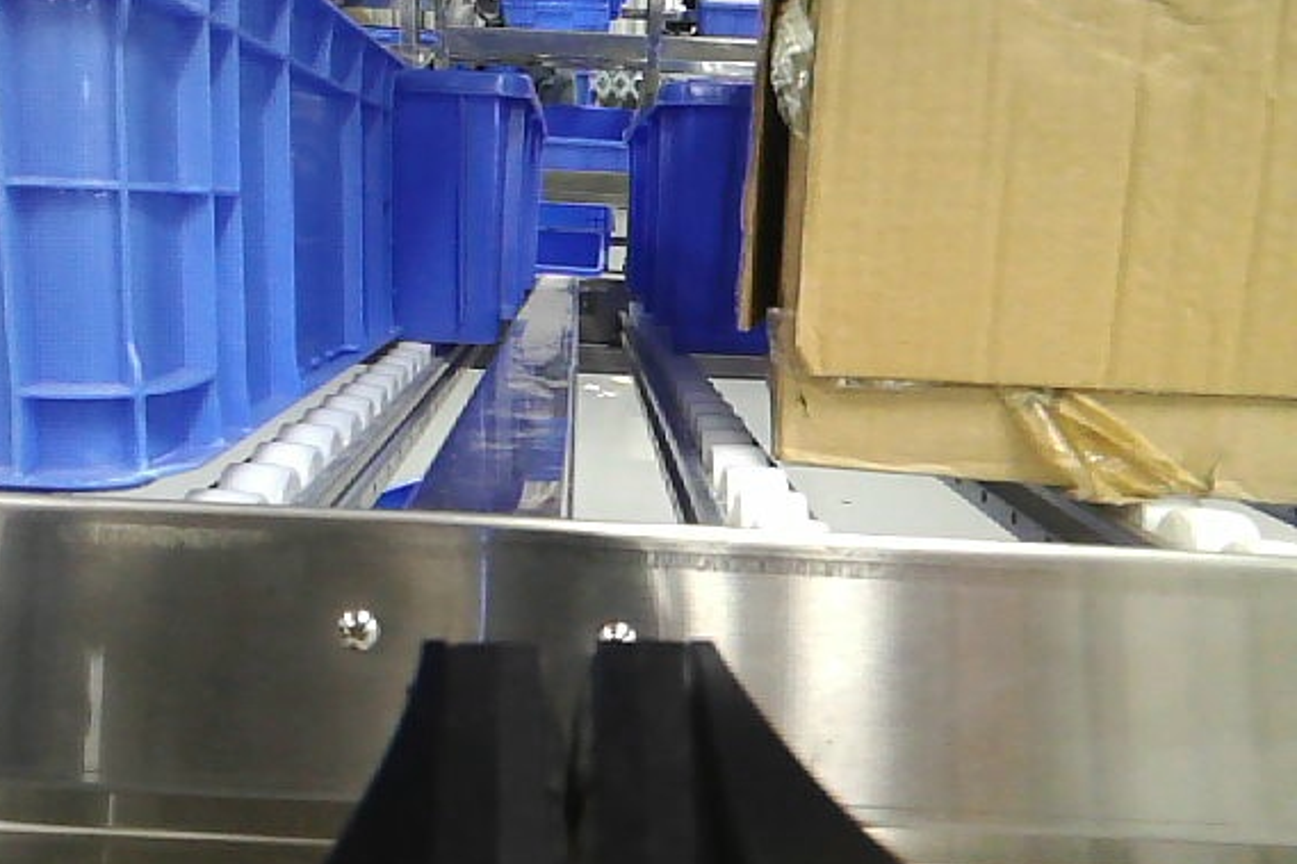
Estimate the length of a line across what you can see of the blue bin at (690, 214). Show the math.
Real span ~ 17.3 cm
Edge pixels: (683, 82), (698, 348)
Apparent span = sqrt((698 - 683)**2 + (348 - 82)**2) = 266 px
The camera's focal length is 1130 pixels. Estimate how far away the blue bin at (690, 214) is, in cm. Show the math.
Distance from the camera = focal length * real span / apparent span = 1130 * 17.3 / 266 = 73.5 cm
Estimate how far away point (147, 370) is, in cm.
33.1
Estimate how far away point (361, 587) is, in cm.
24.0
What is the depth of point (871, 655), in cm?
24.5
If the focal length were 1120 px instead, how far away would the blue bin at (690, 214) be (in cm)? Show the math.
Distance from the camera = focal length * real span / apparent span = 1120 * 17.3 / 266 = 72.8 cm
